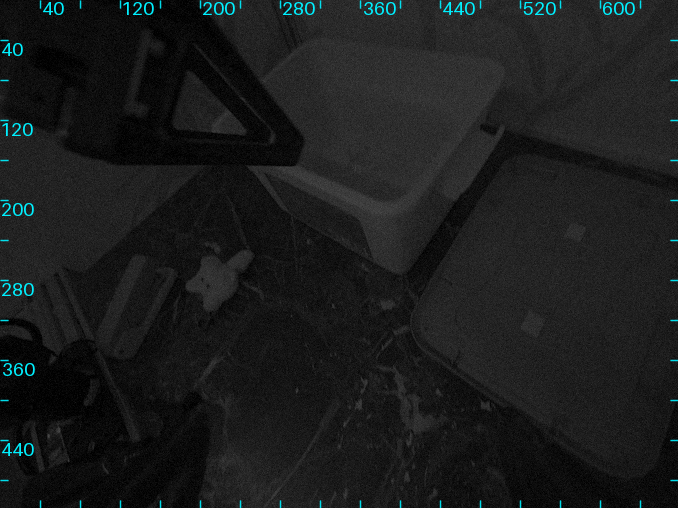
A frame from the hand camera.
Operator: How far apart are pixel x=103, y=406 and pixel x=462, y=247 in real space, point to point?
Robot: 55.8 centimetres
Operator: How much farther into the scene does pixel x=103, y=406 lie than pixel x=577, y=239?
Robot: 5.9 centimetres
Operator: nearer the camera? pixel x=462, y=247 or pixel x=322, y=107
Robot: Pixel x=462, y=247
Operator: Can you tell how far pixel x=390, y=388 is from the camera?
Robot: 34.3 centimetres
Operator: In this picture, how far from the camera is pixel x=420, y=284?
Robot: 40.0 centimetres
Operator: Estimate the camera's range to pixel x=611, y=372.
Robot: 28.8 centimetres
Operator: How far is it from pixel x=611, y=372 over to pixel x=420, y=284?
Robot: 21.7 centimetres
